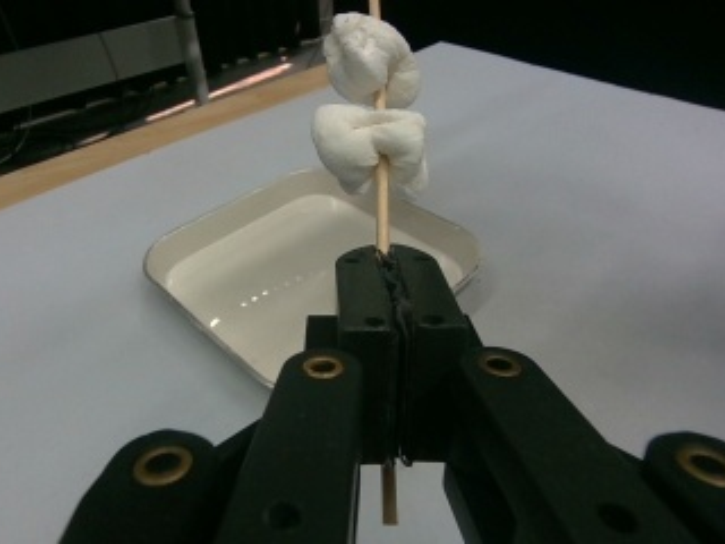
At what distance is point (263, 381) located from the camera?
0.211 meters

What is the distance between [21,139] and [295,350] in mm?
1978

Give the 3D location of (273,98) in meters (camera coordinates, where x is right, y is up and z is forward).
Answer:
(-0.097, 0.187, 0.527)

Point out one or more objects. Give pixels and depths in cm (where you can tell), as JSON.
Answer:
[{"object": "thin wooden skewer", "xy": [379, 209]}, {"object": "shallow white tray", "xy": [195, 243], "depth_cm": 29.8}, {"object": "tabletop", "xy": [26, 341], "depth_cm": 24.8}]

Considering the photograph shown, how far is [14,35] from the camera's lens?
5.005 feet

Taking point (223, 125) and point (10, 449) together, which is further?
point (223, 125)

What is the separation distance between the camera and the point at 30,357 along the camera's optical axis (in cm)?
23.9

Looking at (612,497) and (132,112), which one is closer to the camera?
(612,497)

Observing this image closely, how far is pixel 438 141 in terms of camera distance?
417 millimetres

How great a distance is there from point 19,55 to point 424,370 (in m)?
1.751

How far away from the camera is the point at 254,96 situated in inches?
21.13

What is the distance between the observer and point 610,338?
254mm

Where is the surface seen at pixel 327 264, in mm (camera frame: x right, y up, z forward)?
(-21, 5, 294)

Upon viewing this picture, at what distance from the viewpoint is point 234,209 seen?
313 millimetres

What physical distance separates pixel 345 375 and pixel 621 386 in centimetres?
20.7

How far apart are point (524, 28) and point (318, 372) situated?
1.002 metres

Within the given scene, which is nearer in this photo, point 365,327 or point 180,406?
point 365,327

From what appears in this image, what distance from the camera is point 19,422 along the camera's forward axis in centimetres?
21.2
